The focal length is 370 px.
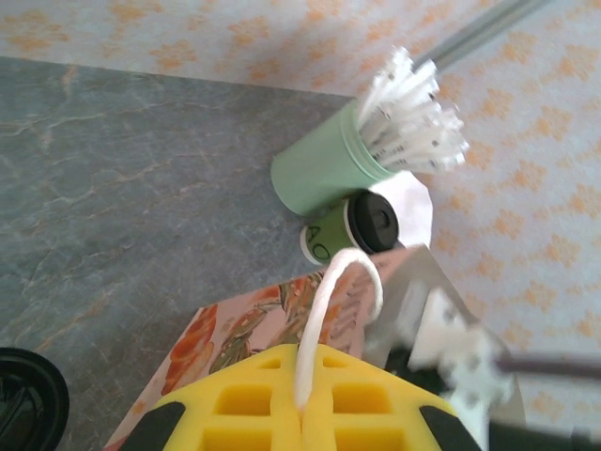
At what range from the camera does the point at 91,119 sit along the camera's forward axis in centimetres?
37.9

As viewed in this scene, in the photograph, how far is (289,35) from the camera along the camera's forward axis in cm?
48.1

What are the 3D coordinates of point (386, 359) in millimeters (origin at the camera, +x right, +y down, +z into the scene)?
(36, 52, 145)

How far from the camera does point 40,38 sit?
1.116ft

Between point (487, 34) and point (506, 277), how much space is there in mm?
445

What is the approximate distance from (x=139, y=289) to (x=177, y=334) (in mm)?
60

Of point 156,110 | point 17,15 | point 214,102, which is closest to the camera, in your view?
point 17,15

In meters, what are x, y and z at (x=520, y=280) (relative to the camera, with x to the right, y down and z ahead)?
(0.426, 0.102, 0.694)

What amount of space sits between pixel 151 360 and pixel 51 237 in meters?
0.14

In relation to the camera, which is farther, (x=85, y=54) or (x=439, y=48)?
(x=439, y=48)

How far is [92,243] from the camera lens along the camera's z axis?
0.34 meters

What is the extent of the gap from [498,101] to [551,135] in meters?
0.11

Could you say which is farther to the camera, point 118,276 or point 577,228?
point 577,228

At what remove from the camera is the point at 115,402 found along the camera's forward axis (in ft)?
1.04

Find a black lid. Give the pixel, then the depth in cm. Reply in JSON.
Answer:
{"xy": [373, 225], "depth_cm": 44.2}

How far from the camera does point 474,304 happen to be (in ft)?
2.49

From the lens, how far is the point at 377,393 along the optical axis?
70 mm

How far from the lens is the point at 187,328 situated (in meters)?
0.36
